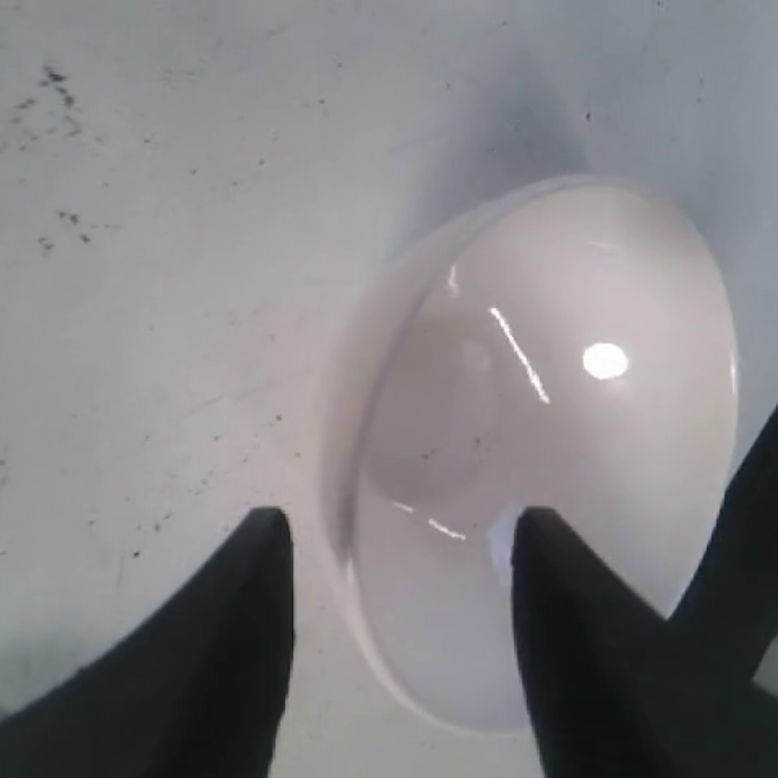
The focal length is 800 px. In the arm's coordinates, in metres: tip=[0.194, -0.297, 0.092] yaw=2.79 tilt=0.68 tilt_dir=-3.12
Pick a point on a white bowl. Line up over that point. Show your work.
White bowl: pixel (542, 355)
Going straight down, the gripper lands at: (214, 467)
Error right in the image ~ 0.085 m
Error up in the image ~ 0.019 m
Image right, in the arm's axes = (cos(yaw), sin(yaw)) = (cos(2.79), sin(2.79)) = (-0.939, 0.344)
Image up, in the arm's axes = (-sin(yaw), cos(yaw)) = (-0.344, -0.939)
Move = error right * image right + error up * image up = 0.085 * (-0.939, 0.344) + 0.019 * (-0.344, -0.939) = (-0.086, 0.011) m
Goal = tip + move = (0.194, -0.297) + (-0.086, 0.011) = (0.108, -0.286) m
Distance to move = sqrt((-0.086)**2 + 0.011**2) = 0.087 m
Lined up before moving (within 0.02 m)? 0.087 >= 0.02, so no
